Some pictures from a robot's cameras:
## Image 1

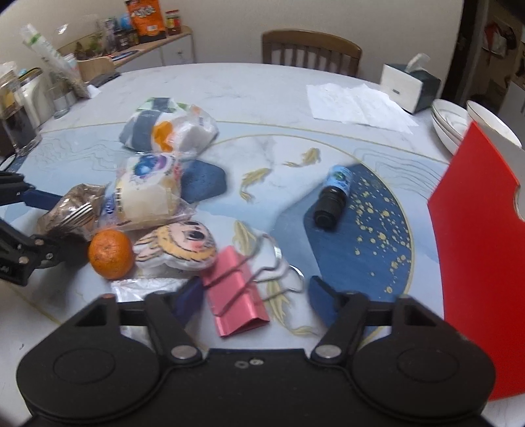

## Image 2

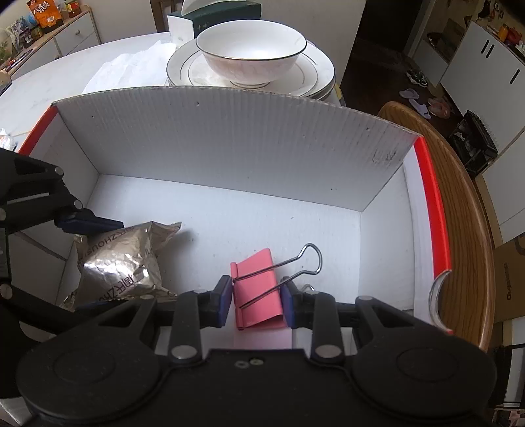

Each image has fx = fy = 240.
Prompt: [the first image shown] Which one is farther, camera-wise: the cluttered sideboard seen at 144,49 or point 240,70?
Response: cluttered sideboard seen at 144,49

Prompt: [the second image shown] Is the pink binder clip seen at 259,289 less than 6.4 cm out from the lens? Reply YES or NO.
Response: NO

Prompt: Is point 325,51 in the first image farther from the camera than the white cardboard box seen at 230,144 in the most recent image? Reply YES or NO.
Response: YES

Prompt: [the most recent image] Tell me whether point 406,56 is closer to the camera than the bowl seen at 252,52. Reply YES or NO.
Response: NO

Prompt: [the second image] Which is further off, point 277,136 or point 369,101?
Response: point 369,101

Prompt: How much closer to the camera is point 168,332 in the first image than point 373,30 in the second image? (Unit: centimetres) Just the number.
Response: 170.7

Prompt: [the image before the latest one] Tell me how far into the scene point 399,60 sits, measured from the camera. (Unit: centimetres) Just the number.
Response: 81.2

